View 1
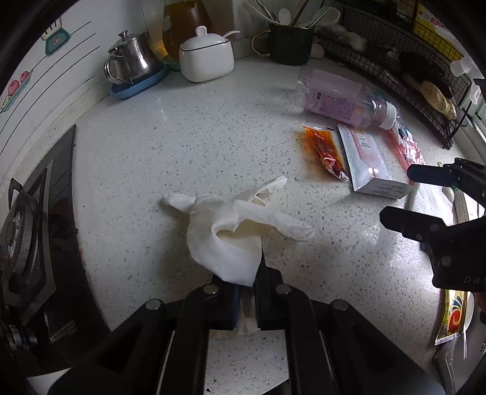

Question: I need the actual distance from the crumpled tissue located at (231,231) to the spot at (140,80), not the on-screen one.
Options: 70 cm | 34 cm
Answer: 34 cm

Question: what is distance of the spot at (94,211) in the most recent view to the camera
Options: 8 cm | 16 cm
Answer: 16 cm

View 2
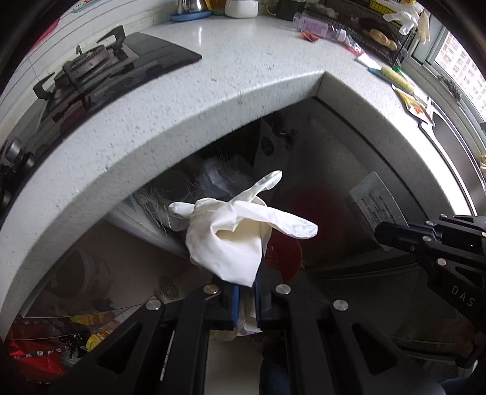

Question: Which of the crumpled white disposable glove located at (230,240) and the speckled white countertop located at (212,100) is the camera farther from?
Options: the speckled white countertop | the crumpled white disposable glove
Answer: the speckled white countertop

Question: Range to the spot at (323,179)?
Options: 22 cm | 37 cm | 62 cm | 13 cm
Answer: 37 cm

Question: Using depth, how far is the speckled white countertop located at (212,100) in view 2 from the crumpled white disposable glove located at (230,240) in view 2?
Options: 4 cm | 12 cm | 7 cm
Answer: 12 cm

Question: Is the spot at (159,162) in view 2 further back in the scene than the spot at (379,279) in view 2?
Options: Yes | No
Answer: No

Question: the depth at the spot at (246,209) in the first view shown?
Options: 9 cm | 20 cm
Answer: 9 cm

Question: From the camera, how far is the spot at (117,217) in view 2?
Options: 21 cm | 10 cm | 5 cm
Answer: 21 cm

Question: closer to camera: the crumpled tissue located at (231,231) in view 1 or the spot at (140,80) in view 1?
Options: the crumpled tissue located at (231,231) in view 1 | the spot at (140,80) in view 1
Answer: the crumpled tissue located at (231,231) in view 1

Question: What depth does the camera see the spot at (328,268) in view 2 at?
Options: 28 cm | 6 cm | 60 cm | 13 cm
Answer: 60 cm

